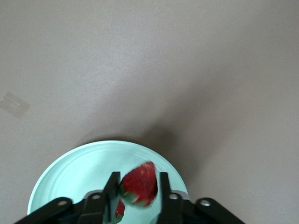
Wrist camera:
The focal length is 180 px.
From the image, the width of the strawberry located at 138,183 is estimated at 2.9cm.
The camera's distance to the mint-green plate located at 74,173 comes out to 23.2cm.
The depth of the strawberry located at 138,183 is 13.7cm.
